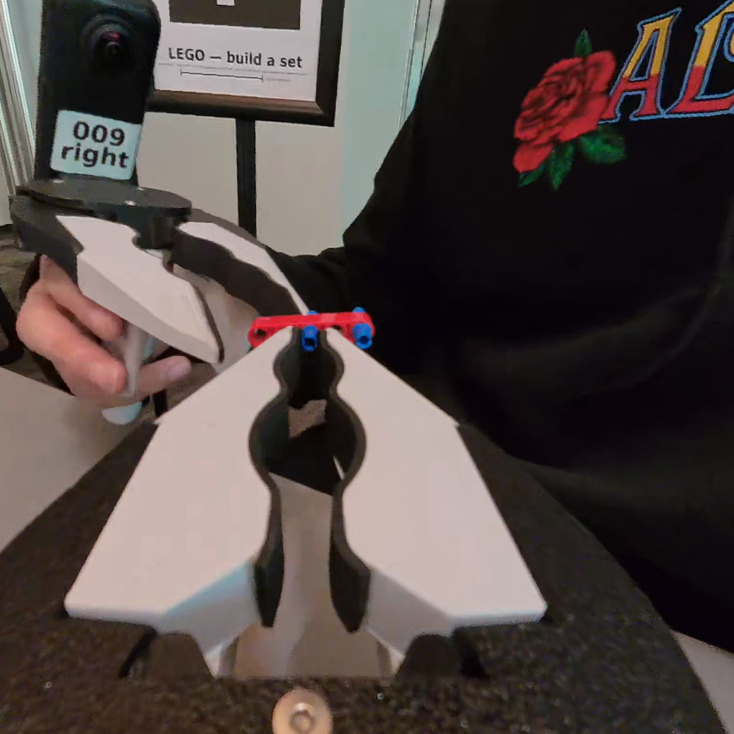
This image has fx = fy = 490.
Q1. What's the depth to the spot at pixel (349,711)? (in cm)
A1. 5.0 centimetres

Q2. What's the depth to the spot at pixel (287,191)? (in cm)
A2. 273.5 centimetres

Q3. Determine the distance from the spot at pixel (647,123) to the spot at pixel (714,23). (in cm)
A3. 3.9 centimetres

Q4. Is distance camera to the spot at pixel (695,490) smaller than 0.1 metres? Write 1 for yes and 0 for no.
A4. 0

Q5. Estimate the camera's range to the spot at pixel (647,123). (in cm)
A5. 24.1 centimetres

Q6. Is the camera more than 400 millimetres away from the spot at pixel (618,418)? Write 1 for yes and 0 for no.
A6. 0

